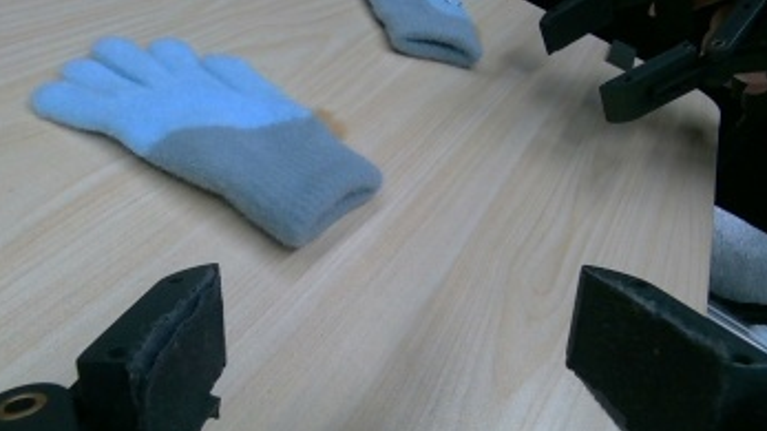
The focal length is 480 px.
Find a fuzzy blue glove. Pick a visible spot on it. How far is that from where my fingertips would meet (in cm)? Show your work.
Where the fingertips would meet: pixel (397, 295), depth ≈ 11.4 cm
Fuzzy blue glove: pixel (191, 109), depth ≈ 18.9 cm
Ahead = object depth − fingertip depth = 18.9 − 11.4 = 7.5 cm
Right of the fingertips ≈ -7.5 cm
Down from the fingertips ≈ -6.8 cm
Total distance = √(ahead² + right² + down²) = √(7.5² + (-7.5)² + (-6.8)²) = 12.6 cm
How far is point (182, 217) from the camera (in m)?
0.17
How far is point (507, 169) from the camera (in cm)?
23.8
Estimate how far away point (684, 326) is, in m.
0.07
